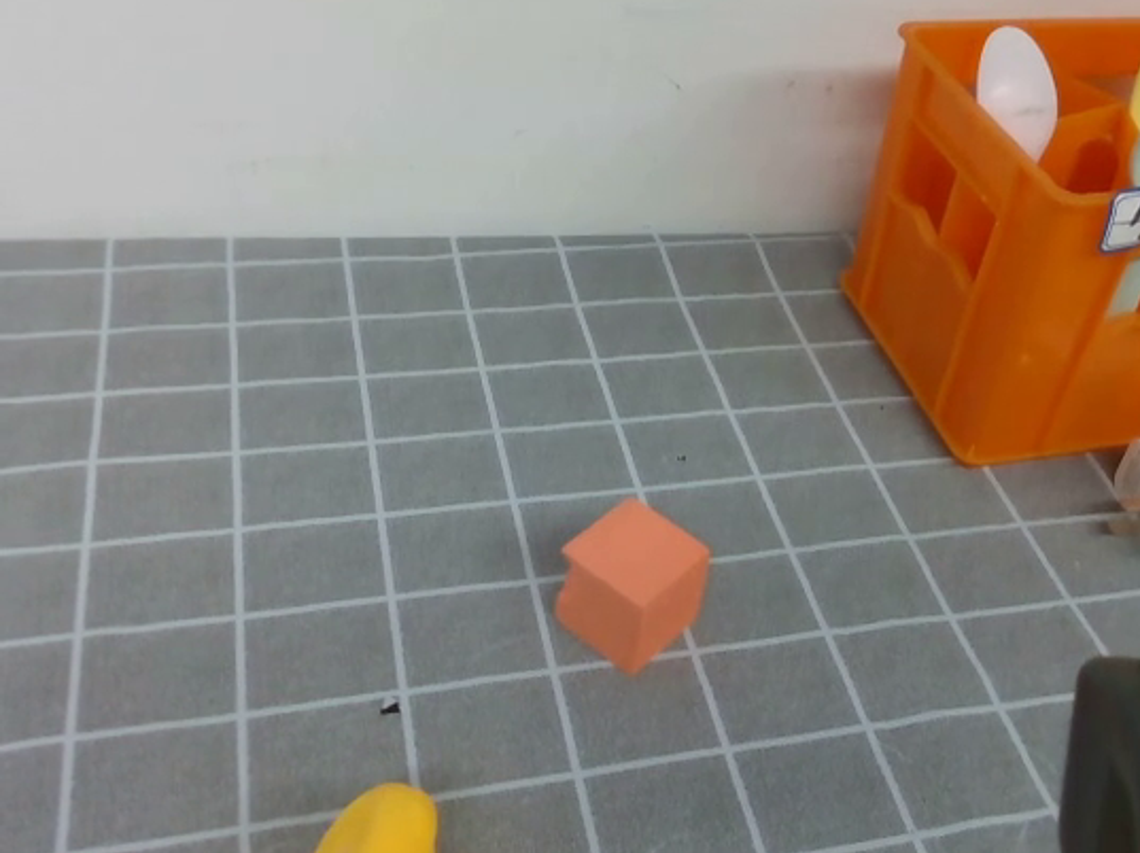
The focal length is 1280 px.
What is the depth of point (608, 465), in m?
0.532
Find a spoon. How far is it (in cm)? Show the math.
Position in the image: (1015, 90)
Opposite edges: (985, 47), (1054, 124)
Span in the image = sqrt((1054 - 985)**2 + (124 - 47)**2) = 103 px
True span ~ 4.2 cm
Distance from the camera = focal length * true span / span in the image = 1280 * 4.2 / 103 = 52.2 cm
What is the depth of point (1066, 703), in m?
0.465
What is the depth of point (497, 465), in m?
0.523
